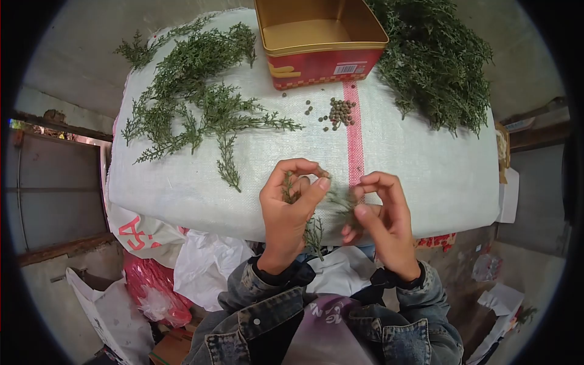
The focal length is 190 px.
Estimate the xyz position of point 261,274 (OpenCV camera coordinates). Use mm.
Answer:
(-47, 147, 259)

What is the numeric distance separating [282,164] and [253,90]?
0.566ft

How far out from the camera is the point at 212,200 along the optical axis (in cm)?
31.0

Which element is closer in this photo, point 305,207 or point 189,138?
point 305,207

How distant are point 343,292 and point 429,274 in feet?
0.669

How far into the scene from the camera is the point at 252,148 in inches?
12.10

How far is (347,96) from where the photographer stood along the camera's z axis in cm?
31.2

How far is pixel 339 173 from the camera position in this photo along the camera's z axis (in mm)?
307

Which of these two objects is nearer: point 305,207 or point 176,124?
point 305,207

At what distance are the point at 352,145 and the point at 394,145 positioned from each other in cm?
8.4

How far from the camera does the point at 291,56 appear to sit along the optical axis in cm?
21.2

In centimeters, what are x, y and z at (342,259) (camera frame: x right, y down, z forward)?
(11.4, 17.9, 37.9)

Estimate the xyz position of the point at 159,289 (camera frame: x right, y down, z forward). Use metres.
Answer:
(-0.826, 0.696, 0.796)

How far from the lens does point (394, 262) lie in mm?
199

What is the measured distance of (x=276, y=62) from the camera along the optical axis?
0.227 m

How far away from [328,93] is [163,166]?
351 millimetres

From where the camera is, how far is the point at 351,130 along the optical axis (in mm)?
310

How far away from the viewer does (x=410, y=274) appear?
20.7 cm

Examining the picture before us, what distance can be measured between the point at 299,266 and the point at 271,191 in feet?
0.437

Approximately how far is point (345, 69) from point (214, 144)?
0.265 m
